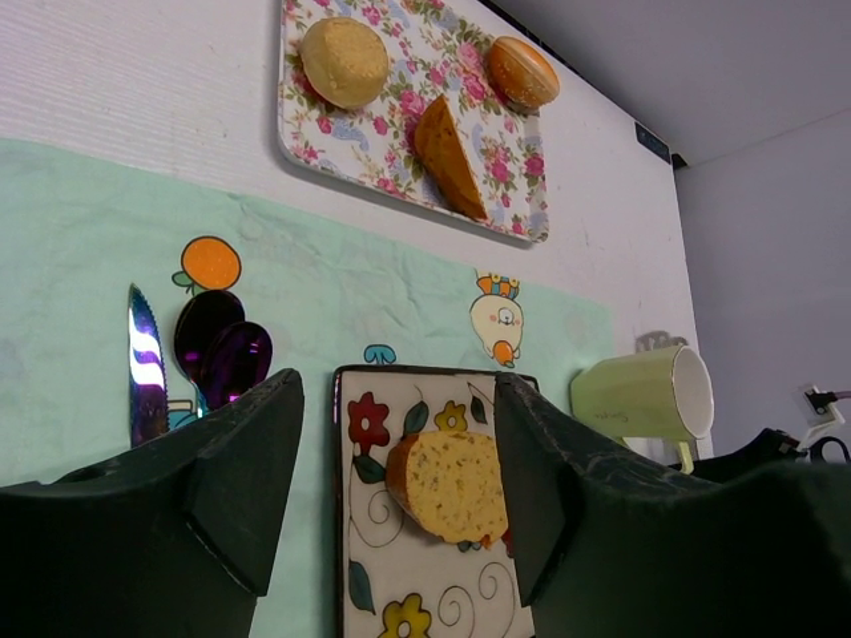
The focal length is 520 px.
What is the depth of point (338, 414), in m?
0.334
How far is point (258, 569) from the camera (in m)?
0.108
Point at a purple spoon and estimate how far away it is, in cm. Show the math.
Location: (237, 362)
Edge pixels: (198, 386), (269, 337)
Apparent size = √((269 - 198)² + (386 - 337)²) = 86 px
Real size ≈ 4.8 cm
Distance from the camera = focal length × real size / apparent size = 520 × 4.8 / 86 = 29.0 cm
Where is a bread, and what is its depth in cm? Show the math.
Location: (444, 481)
Edge pixels: (436, 432), (452, 543)
Apparent size = √((452 - 436)² + (543 - 432)²) = 112 px
Real size ≈ 7.5 cm
Distance from the camera = focal length × real size / apparent size = 520 × 7.5 / 112 = 34.8 cm
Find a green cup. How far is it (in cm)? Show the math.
Location: (648, 395)
Edge pixels: (627, 436), (669, 347)
Apparent size = √((669 - 627)² + (436 - 347)²) = 98 px
Real size ≈ 9.1 cm
Distance from the camera = focal length × real size / apparent size = 520 × 9.1 / 98 = 48.3 cm
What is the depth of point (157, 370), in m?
0.284
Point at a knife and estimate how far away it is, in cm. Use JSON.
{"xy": [149, 398], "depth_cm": 27.9}
